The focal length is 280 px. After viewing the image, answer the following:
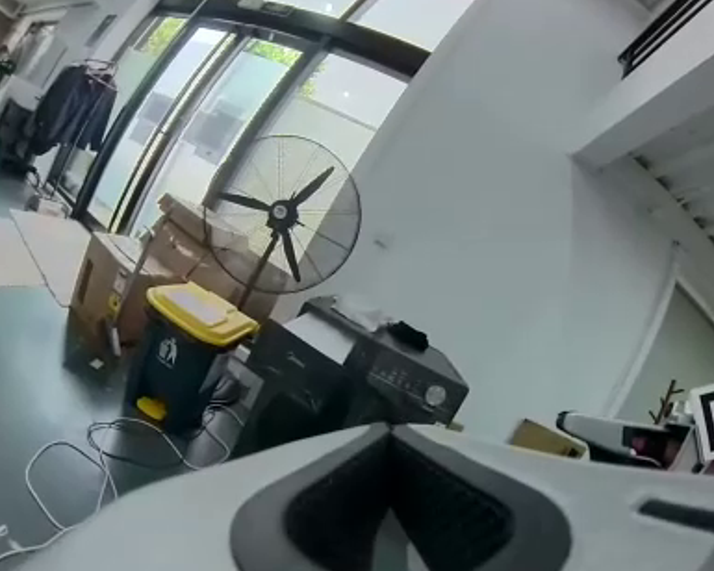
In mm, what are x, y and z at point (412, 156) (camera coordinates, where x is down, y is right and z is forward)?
(-805, 331, 1627)

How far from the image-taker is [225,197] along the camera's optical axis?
4.353 ft

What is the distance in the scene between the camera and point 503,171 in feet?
5.100

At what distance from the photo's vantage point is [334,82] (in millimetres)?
2103

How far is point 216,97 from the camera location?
220.3cm

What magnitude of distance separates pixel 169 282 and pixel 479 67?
2.403m

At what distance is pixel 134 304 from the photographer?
3.780 ft

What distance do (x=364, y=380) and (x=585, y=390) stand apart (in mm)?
1689

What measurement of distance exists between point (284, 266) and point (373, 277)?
513 millimetres

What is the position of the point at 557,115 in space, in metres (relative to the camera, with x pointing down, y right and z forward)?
(-1.230, 1.378, 1.511)

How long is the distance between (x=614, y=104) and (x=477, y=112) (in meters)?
0.924

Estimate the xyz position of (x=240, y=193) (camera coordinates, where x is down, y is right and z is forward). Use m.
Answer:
(-0.459, -0.590, 1.343)

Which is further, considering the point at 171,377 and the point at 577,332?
the point at 577,332

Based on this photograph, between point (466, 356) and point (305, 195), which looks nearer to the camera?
point (305, 195)

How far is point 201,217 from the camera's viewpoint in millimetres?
1585

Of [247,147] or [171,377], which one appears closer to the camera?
[171,377]

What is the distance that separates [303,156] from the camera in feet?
4.424

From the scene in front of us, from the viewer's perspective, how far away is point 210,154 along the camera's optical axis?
217.9 cm

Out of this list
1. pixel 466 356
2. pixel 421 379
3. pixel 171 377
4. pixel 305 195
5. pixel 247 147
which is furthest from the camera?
pixel 247 147

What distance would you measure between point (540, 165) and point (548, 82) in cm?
74.8

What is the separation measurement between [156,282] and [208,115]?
1784 mm

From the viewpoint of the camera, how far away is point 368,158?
5.430 feet

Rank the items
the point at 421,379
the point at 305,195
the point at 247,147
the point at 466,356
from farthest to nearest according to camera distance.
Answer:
the point at 247,147
the point at 466,356
the point at 305,195
the point at 421,379
